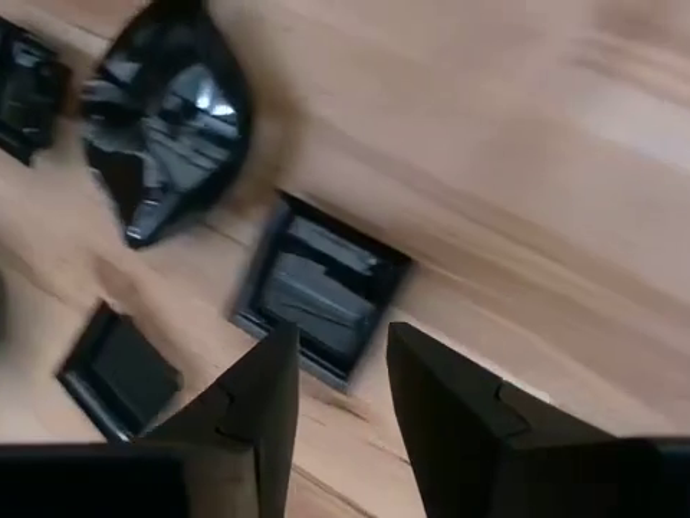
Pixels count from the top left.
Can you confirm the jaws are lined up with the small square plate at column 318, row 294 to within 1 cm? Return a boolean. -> false
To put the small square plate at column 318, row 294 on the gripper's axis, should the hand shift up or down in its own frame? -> down
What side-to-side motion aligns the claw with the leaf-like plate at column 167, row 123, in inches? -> 2.6 in to the left
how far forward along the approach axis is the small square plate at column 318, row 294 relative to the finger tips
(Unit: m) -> 0.075 m
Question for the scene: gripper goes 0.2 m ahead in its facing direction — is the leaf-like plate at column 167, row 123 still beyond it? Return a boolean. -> false
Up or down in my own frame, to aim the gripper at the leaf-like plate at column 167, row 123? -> up
